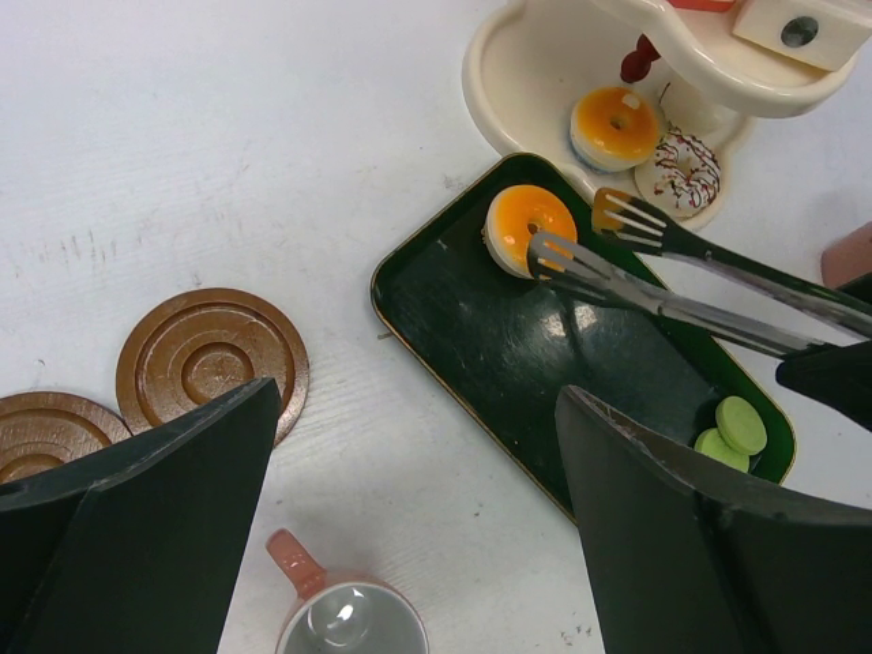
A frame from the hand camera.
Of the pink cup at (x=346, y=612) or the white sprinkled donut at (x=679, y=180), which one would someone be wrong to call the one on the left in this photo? the white sprinkled donut
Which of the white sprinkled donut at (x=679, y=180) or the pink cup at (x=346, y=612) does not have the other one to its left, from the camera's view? the pink cup
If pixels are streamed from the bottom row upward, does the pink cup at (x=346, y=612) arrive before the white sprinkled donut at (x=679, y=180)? yes
